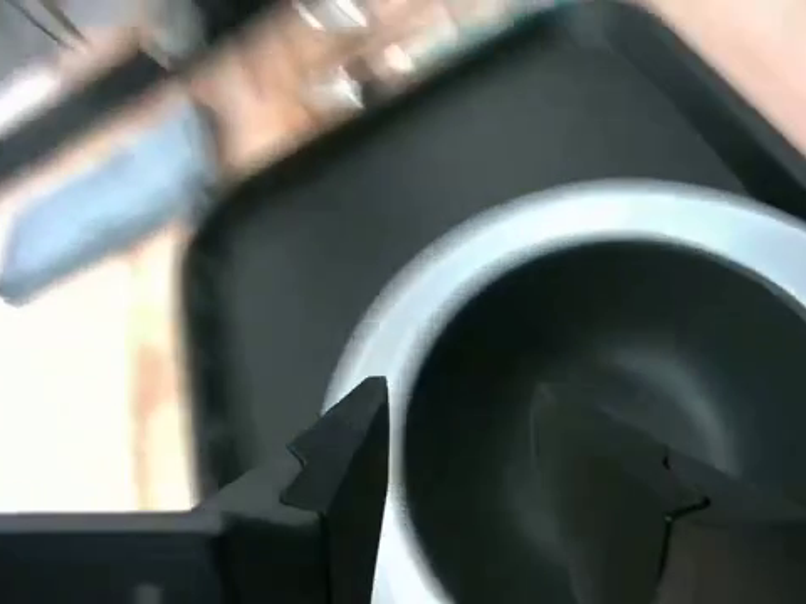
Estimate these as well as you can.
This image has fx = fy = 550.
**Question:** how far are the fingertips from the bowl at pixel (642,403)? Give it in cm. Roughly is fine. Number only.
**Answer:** 19

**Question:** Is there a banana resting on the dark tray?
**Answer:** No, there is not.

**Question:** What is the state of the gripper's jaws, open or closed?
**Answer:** The gripper's jaws are open.

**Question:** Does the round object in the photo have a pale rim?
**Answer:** Yes, it does.

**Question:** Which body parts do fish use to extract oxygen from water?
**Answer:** Fish use their gills to extract oxygen from water.

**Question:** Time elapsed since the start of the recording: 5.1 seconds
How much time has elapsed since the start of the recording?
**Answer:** 5.1 seconds

